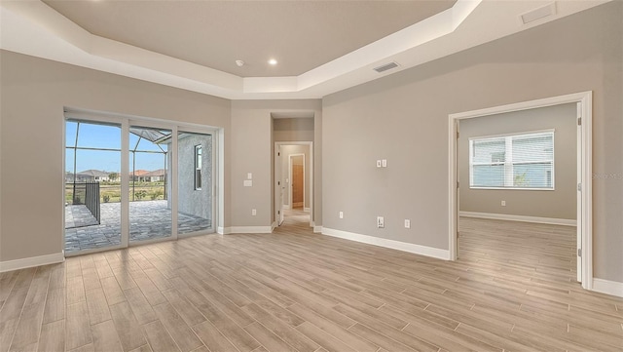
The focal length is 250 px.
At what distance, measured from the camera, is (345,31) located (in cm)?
346

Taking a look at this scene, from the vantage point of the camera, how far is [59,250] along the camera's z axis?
363 cm

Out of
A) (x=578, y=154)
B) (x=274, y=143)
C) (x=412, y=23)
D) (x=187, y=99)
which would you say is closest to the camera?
(x=578, y=154)

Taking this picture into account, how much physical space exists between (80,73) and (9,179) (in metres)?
1.76

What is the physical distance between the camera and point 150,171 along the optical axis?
15.6 feet

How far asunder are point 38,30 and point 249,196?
3851 millimetres

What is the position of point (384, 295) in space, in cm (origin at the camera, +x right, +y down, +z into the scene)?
(75, 123, 255)

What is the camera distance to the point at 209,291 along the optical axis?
8.78ft

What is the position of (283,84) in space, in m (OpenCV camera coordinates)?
(-0.57, -1.87, 5.08)

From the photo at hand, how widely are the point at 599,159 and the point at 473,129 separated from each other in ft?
17.6

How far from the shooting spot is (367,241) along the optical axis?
4617 mm

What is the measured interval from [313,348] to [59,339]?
6.28ft

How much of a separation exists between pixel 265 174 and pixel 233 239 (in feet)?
5.00

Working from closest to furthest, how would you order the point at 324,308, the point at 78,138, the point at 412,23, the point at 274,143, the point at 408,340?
the point at 408,340, the point at 324,308, the point at 412,23, the point at 78,138, the point at 274,143

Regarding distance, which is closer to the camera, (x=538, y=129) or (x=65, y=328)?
(x=65, y=328)

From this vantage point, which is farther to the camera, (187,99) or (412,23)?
(187,99)

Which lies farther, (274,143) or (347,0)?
(274,143)

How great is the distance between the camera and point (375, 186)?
453cm

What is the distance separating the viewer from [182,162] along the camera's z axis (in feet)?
17.1

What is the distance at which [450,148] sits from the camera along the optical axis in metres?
3.61

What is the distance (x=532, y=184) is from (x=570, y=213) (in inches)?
38.4

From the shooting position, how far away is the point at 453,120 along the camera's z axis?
11.8 ft

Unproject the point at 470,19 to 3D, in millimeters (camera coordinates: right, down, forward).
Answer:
(1773, -1746, 2768)
